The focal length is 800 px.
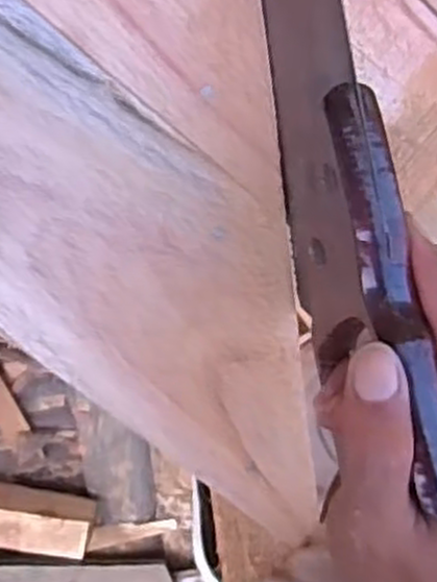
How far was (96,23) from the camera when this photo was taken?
32.7 cm

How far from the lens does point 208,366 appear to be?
382 mm

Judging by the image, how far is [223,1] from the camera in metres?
0.332

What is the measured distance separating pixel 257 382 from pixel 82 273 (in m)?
0.095

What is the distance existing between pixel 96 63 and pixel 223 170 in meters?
0.072

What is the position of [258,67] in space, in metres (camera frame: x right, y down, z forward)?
(0.017, -0.099, 0.343)

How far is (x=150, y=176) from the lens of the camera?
1.150ft

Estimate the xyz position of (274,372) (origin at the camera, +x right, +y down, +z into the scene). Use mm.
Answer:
(27, 36, 385)

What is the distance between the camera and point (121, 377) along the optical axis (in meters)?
0.377

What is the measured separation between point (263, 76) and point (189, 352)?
130 millimetres

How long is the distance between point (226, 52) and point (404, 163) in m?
0.099

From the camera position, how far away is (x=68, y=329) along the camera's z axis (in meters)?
0.367

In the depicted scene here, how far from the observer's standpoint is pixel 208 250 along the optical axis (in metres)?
0.366

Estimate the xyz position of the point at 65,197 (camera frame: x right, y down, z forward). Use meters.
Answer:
(-0.066, -0.041, 0.349)

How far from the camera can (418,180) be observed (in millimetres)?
371

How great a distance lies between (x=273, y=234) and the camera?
0.366 m
